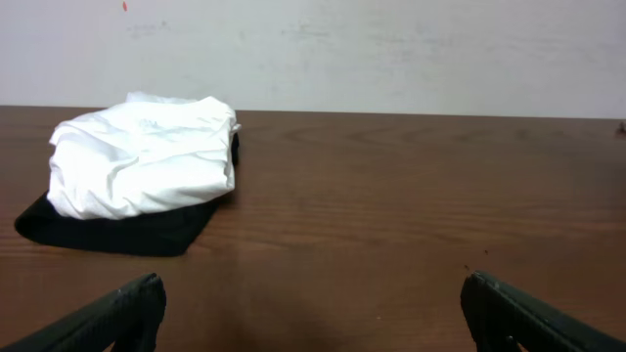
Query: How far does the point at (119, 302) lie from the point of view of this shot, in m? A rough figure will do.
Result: Roughly 0.07 m from the viewpoint.
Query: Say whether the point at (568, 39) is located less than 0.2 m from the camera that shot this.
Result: No
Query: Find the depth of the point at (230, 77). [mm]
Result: It's roughly 560 mm from the lens.
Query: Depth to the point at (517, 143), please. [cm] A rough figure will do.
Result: Close to 57 cm.
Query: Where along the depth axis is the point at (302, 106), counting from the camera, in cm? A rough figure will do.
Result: Around 60 cm.
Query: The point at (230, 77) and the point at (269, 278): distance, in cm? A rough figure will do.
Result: Looks like 39 cm.
